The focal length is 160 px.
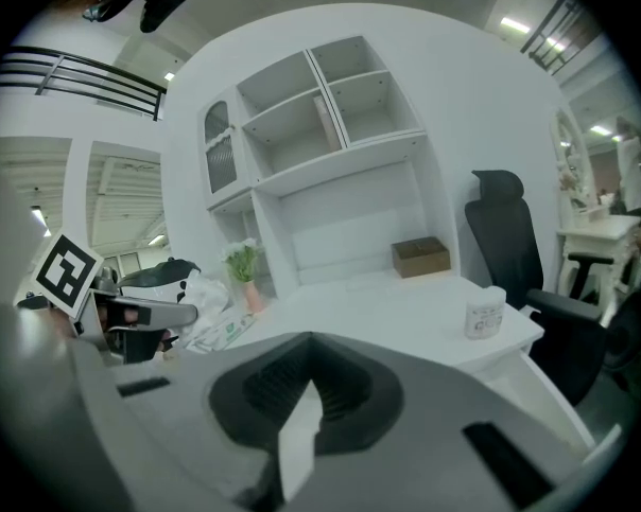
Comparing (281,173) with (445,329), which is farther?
(281,173)

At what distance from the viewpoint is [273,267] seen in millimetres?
642

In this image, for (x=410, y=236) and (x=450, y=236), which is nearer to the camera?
(x=450, y=236)

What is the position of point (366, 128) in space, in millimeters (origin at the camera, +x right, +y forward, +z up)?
(225, 638, 611)

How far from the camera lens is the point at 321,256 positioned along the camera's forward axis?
821 millimetres

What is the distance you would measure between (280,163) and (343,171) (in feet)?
1.156

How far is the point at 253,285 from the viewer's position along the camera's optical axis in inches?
23.35

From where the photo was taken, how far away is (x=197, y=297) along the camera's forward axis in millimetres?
167

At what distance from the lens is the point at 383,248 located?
737mm

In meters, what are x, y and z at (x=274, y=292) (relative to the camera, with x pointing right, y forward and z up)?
(-0.244, 0.818, -0.192)

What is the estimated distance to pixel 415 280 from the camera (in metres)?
0.519

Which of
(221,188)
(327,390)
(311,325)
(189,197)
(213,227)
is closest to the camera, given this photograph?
(327,390)

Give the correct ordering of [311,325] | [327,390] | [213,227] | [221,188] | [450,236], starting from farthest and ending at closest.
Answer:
[213,227]
[221,188]
[450,236]
[311,325]
[327,390]

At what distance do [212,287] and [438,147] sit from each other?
0.961 meters

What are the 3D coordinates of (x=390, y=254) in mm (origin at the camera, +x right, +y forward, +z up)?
(328, 724, 5)

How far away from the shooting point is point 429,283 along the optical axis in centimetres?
47.4

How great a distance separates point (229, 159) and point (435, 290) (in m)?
0.934

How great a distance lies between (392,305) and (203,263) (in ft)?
4.149

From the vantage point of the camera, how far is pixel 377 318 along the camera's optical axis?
0.379 metres

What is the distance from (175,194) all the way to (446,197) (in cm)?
179.8

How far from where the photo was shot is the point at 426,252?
1.749ft

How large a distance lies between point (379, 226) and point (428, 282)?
0.346 metres

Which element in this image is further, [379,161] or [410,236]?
[410,236]
